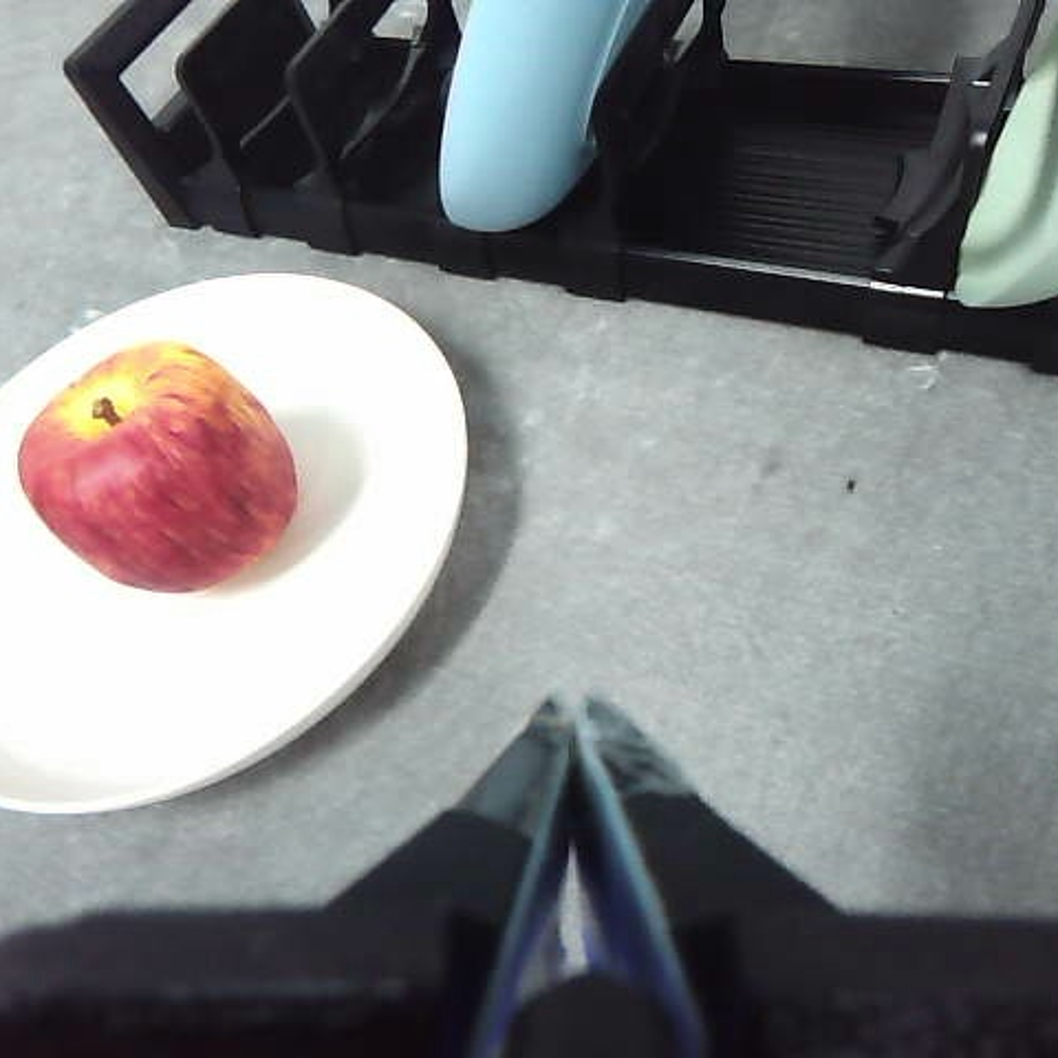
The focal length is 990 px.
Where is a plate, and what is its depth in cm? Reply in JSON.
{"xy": [360, 516], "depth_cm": 32.5}
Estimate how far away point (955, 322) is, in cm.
30.3
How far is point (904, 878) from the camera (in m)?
0.24
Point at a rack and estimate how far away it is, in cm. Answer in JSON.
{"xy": [779, 223], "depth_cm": 35.5}
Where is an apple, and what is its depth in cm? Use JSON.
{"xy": [157, 466], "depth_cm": 27.4}
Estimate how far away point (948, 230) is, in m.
0.30
